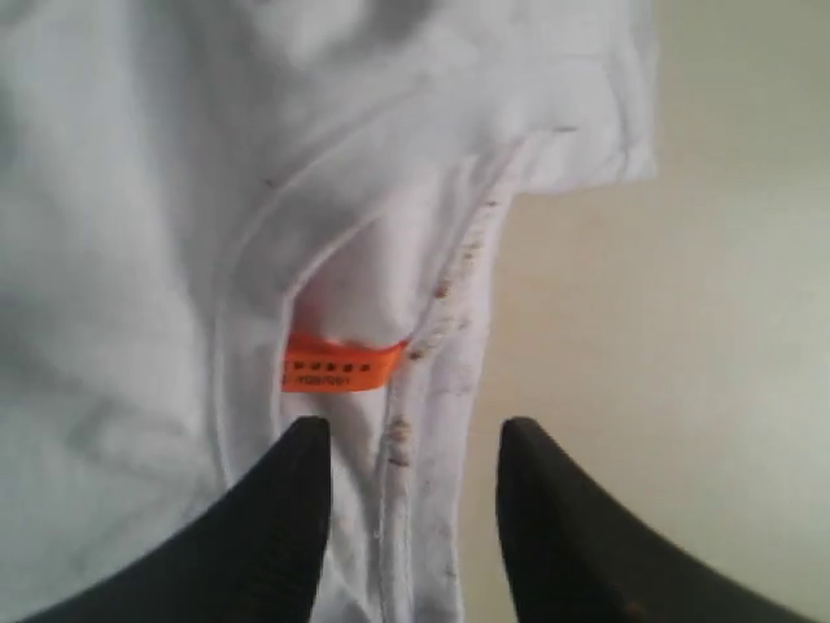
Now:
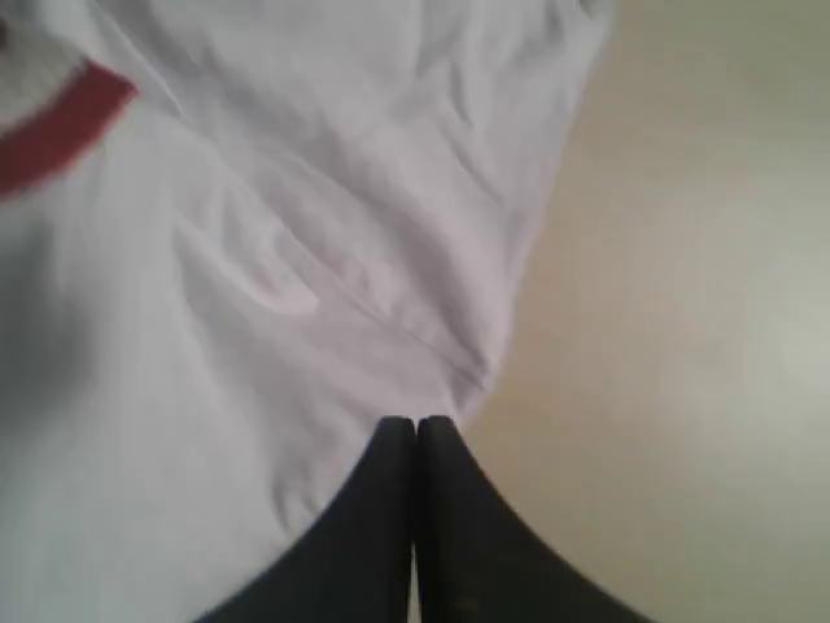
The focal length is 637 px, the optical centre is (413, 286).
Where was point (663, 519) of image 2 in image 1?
[746, 535]
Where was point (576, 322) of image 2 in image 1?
[623, 317]
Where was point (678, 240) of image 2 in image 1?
[724, 222]
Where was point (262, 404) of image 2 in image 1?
hidden
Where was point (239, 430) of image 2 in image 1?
hidden
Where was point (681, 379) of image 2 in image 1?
[747, 374]
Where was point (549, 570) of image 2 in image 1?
on the gripper
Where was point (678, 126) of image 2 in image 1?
[709, 102]
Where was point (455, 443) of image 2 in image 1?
on the gripper
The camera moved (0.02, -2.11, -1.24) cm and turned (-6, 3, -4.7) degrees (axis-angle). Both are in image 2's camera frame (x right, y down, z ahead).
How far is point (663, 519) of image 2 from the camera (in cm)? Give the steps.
Same point in image 1: (746, 535)
Lens distortion: small
Corrected for the turn = (746, 535) rotated by (6, -3, 4.7) degrees = (676, 479)
Disparity in y = 479 - 519 = -40 px
Pixels from centre = 479 - 286 = 193 px
Depth = (focal length * move down - pixels from centre * move ahead) / disparity = (637 * (-2.11) - 193 * (-1.24)) / (-40) = (-1344.07 - (-239.32)) / (-40) = -1104.75 / (-40) = 27.6 cm
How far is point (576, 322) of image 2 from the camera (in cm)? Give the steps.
Same point in image 1: (623, 317)
Lens distortion: small
Corrected for the turn = (623, 317) rotated by (6, -3, 4.7) degrees = (586, 266)
Disparity in y = 266 - 322 = -56 px
Pixels from centre = 266 - 286 = -20 px
Depth = (focal length * move down - pixels from centre * move ahead) / disparity = (637 * (-2.11) - (-20) * (-1.24)) / (-56) = (-1344.07 - 24.8) / (-56) = -1368.87 / (-56) = 24.4 cm
